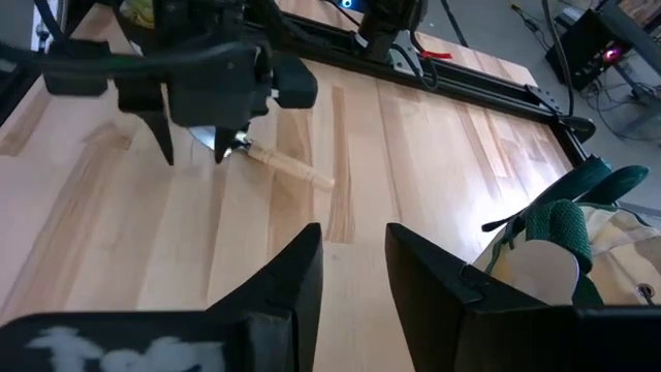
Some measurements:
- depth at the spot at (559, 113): 60 centimetres
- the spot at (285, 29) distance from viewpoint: 45 centimetres
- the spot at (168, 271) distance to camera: 26 centimetres
